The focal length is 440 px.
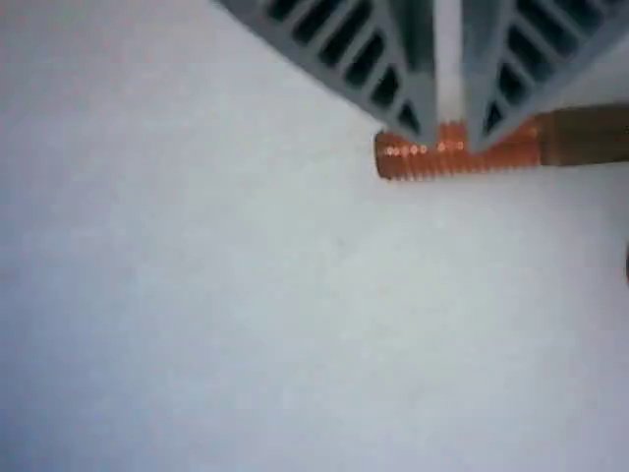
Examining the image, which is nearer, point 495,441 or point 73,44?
point 495,441

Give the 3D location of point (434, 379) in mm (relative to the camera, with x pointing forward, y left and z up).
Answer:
(176, -48, -57)

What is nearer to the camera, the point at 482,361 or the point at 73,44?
the point at 482,361

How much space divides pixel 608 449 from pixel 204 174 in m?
0.201

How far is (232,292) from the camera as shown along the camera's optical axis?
0.193 m

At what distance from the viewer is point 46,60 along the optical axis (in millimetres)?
243

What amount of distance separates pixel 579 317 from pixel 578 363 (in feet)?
0.061

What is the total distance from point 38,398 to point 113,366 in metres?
0.032

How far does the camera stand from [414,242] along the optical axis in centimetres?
19.7

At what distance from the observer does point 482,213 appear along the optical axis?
200 millimetres

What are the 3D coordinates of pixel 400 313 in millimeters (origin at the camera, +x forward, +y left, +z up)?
(186, -36, -32)

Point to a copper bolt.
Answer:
[432, 157]

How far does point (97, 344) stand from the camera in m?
0.188

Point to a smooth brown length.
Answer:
[590, 135]

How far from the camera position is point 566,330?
180mm

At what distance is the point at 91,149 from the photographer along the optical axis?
0.221 meters

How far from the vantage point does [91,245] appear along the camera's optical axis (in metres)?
0.204

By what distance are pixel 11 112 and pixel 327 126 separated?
0.166 m
